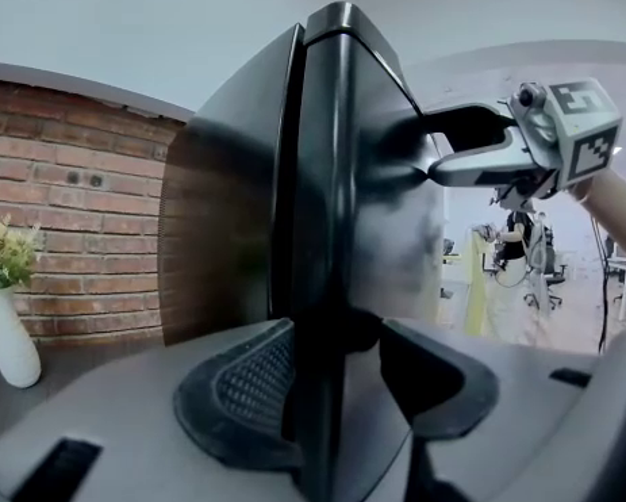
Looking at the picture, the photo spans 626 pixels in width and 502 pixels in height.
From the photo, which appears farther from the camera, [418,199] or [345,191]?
[418,199]

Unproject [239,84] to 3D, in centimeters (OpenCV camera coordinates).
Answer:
(-5.6, -11.6, 11.5)

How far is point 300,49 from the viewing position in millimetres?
95

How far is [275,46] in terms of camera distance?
9.4 cm

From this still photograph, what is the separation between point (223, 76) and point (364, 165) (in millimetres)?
768

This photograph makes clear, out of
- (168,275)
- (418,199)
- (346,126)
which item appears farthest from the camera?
(168,275)

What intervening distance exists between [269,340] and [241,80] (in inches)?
6.42

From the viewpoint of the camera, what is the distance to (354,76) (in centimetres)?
7.7

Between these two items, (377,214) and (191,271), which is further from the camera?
(191,271)

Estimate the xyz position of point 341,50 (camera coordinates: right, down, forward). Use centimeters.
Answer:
(1.2, -10.4, 7.6)

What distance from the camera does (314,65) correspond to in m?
0.082

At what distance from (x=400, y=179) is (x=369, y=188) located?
0.032 metres

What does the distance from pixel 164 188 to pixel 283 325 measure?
0.336 m

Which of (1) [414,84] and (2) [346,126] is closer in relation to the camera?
(2) [346,126]

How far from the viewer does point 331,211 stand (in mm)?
84

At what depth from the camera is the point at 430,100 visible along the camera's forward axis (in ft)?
6.996

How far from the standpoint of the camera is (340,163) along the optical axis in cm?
8.1

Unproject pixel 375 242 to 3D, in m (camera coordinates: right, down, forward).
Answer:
(0.031, -0.004, 0.099)

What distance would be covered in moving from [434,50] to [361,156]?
4.831 feet

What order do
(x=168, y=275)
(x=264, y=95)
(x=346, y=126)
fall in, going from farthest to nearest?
(x=168, y=275) > (x=264, y=95) > (x=346, y=126)

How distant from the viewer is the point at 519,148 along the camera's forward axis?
113mm

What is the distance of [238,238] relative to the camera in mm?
117

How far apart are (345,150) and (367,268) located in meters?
0.056
